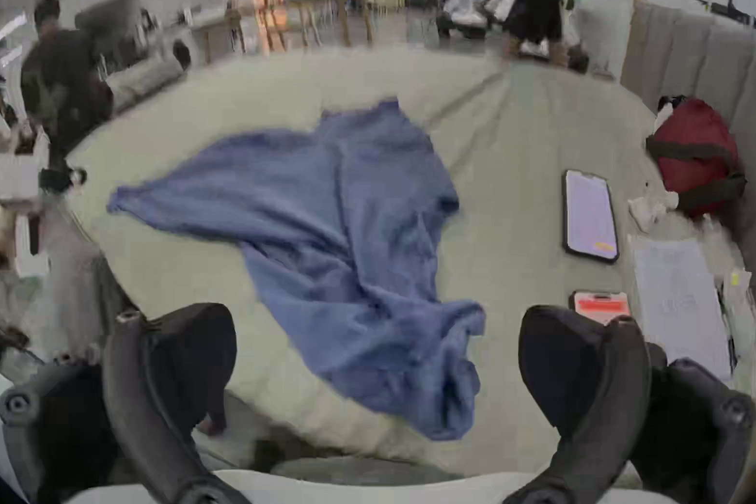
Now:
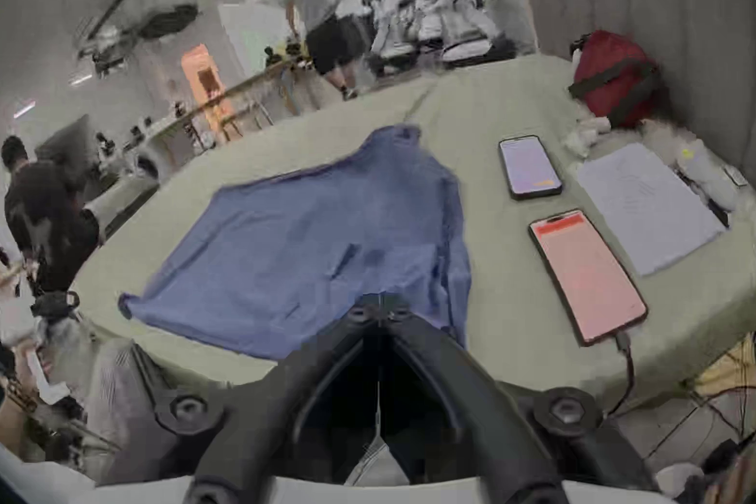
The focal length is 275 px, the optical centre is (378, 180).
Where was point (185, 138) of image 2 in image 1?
[229, 37]
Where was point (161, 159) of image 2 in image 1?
[197, 51]
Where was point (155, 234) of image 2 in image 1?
[161, 131]
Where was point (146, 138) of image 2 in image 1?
[189, 27]
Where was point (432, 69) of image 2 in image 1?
[498, 52]
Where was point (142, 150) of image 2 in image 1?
[180, 38]
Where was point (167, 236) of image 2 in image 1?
[171, 138]
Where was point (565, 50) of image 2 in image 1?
[653, 97]
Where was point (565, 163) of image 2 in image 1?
[625, 229]
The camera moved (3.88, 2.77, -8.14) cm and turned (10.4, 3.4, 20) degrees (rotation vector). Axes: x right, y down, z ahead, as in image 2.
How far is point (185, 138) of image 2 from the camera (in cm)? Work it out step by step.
In image 1: (229, 37)
Lens distortion: too large to triangulate
Depth by eye ≈ 271.0 cm
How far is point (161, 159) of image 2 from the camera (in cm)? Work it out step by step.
In image 1: (197, 51)
Lens distortion: too large to triangulate
Depth by eye ≈ 234.0 cm
